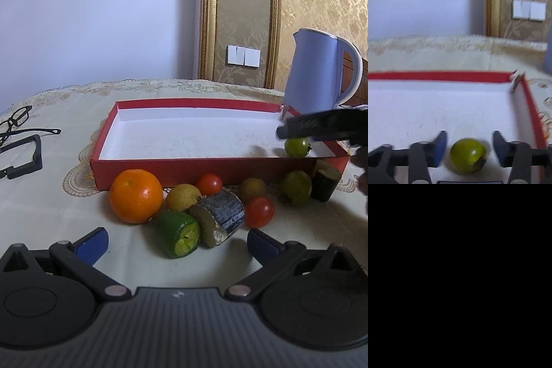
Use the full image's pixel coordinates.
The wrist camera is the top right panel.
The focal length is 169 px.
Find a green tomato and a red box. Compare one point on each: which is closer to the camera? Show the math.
Green tomato: pixel (468, 155), depth ≈ 13.4 cm
Red box: pixel (432, 76), depth ≈ 25.9 cm
Comparison: 13.4 < 25.9
Closer: green tomato
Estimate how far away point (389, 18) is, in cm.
80.4
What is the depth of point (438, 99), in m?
0.246
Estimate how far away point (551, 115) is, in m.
0.216
